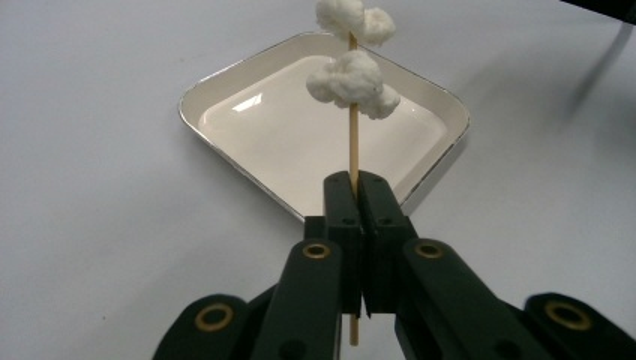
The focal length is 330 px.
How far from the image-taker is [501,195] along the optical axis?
201 millimetres

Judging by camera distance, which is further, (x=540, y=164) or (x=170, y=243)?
(x=540, y=164)

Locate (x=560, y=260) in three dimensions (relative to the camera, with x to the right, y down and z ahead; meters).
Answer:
(0.132, 0.044, 0.176)

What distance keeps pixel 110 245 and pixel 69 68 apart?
16.3 centimetres

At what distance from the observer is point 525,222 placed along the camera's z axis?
0.190 m

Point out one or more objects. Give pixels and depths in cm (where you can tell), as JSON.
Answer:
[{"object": "dish", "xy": [270, 141], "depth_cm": 20.8}, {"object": "thin wooden skewer", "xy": [354, 141]}]

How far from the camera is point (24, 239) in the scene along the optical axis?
0.156 m

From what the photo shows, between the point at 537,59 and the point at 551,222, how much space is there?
0.660 ft

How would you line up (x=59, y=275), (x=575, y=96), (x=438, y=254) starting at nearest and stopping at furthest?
1. (x=438, y=254)
2. (x=59, y=275)
3. (x=575, y=96)

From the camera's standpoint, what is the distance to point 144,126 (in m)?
0.210

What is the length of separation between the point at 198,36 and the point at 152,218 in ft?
0.602

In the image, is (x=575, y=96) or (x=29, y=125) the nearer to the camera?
(x=29, y=125)

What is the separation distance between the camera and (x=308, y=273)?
63 millimetres

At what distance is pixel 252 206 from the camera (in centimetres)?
18.0

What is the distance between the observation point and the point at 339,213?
0.083m

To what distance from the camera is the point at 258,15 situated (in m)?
0.314

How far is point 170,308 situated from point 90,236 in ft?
0.191

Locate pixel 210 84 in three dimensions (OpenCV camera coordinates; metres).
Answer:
(-0.072, -0.064, 0.217)
